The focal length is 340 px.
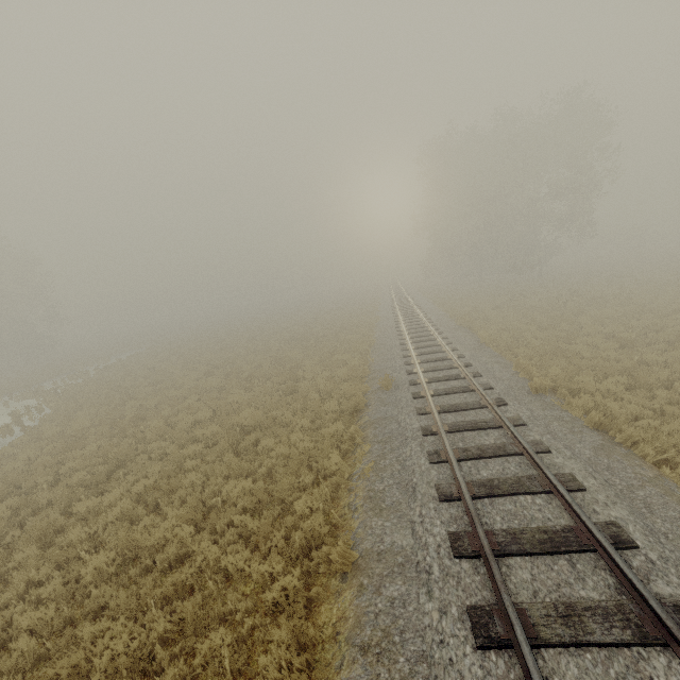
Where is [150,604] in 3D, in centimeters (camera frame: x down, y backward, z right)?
(430, -553, -309)

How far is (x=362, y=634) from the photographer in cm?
443

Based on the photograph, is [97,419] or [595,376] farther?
[97,419]

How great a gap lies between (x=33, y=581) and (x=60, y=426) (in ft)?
39.3

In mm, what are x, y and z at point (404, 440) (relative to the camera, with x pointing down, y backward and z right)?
(2602, -8812, 1666)

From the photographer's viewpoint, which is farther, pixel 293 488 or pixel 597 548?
pixel 293 488

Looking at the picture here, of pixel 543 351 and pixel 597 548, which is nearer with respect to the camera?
pixel 597 548

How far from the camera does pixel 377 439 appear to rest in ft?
30.2

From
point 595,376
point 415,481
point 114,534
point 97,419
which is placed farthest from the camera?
point 97,419

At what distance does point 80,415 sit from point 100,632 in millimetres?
14590

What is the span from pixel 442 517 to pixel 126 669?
5.17 meters

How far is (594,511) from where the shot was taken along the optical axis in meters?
5.45

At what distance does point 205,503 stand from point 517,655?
23.2ft

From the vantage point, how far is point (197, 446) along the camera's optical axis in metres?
10.7

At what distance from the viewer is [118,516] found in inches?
311

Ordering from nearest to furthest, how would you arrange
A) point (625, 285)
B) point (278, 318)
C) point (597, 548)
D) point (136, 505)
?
1. point (597, 548)
2. point (136, 505)
3. point (625, 285)
4. point (278, 318)

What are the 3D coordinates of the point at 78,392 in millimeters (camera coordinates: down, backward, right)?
(3514, -22719, -17501)

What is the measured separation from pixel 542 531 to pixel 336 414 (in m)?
7.21

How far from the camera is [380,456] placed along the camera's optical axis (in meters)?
8.38
